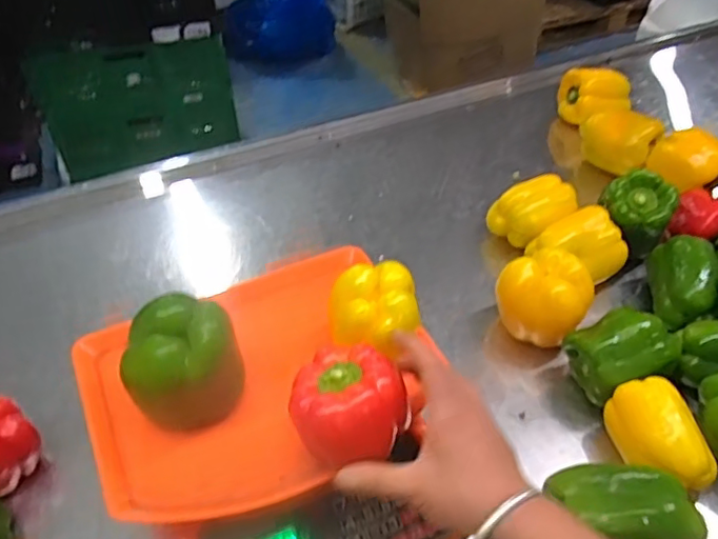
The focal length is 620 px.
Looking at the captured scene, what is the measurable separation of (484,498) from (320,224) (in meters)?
0.533

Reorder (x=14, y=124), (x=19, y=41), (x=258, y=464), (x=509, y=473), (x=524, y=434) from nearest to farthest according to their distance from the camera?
1. (x=509, y=473)
2. (x=258, y=464)
3. (x=524, y=434)
4. (x=19, y=41)
5. (x=14, y=124)

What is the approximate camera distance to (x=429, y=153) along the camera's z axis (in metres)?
0.962

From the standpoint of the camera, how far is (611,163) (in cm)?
91.5

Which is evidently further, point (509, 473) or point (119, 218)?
point (119, 218)

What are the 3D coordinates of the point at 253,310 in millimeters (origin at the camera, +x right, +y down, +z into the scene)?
(-100, 38, 585)

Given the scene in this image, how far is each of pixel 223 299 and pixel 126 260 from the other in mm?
272

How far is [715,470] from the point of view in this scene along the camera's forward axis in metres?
0.545

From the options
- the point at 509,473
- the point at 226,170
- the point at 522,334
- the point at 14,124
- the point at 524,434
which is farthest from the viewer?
the point at 14,124

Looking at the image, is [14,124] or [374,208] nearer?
[374,208]

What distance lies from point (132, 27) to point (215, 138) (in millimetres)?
439

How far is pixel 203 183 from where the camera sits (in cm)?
91.7

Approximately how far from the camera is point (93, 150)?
2.031m

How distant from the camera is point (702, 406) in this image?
600 mm

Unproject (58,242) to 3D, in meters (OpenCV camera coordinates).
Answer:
(-0.396, -0.035, 0.819)

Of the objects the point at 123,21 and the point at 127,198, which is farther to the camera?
the point at 123,21

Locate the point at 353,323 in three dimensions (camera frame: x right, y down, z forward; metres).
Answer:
(-0.005, 0.044, 0.500)

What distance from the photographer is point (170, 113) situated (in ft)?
6.600

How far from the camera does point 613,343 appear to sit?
0.595 m

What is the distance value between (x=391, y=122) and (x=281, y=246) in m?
0.335

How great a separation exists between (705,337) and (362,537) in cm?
40.4

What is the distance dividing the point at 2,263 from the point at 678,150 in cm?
91.3

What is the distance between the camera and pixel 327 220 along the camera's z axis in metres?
0.867
